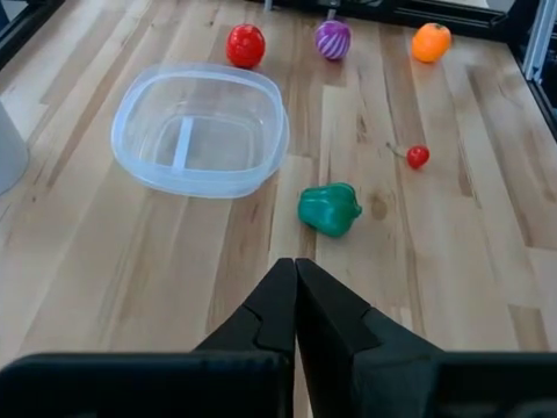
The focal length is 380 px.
### Pixel (324,238) is how far from the camera (millimeters)?
369

### Pixel (218,109) is how far from the camera (millimeters)?
445

### Pixel (492,337) is how far from the camera (millimeters)?
337

### Pixel (132,56) is how far from the camera (millimeters)?
501

### Pixel (393,285) is how far from the camera (millimeters)?
352

### Pixel (286,139) is how far from the camera (millimeters)?
427

